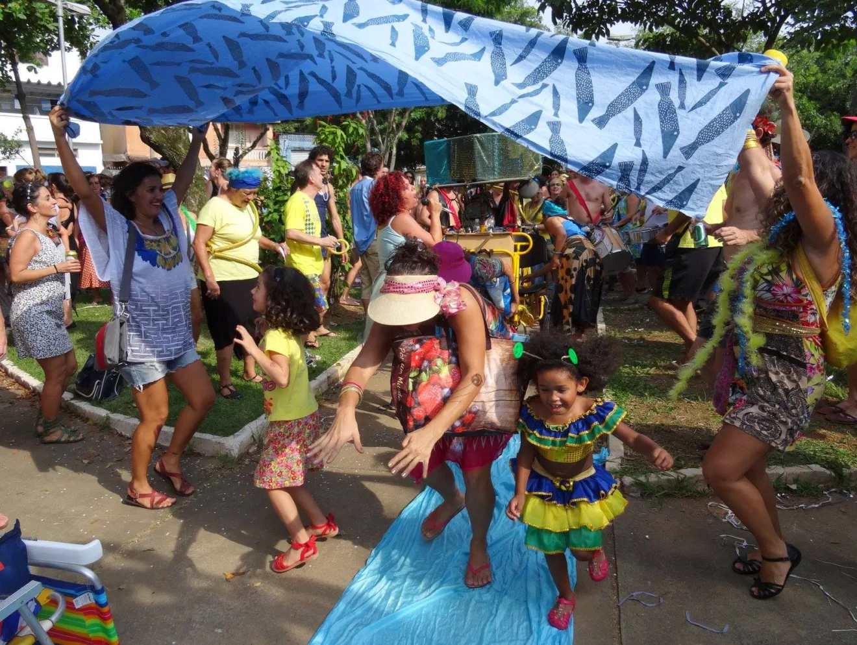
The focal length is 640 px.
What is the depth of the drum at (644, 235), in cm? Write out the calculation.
Opposite edges: (627, 231), (658, 232)
Actual span: about 31.8 cm
Span in pixels = sqrt((658 - 627)^2 + (232 - 231)^2) = 31 px
Depth = focal length * actual span / span in pixels = 640 * 31.8 / 31 = 656.5 cm
